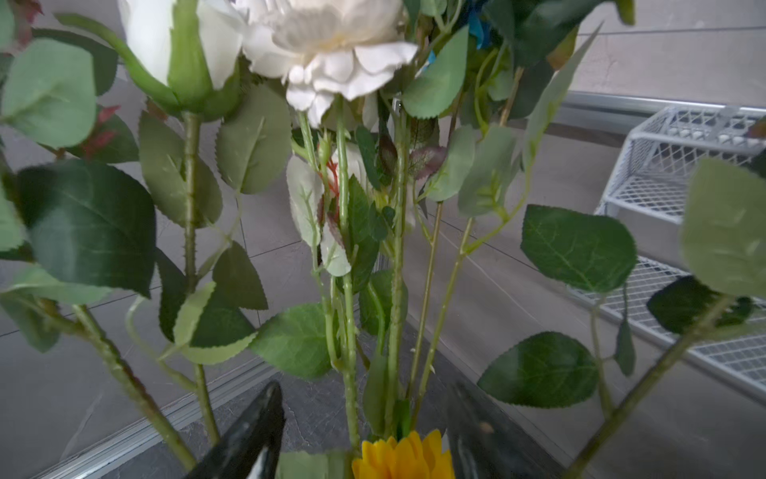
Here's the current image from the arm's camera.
What planar nudge makes the fingers point straight at the white bloom, in mm? Just the number. Positive means right and up.
-17, +104

Is the white bloom still farther away than 35 mm along the line the tool tip is pointing? (yes/no)
yes

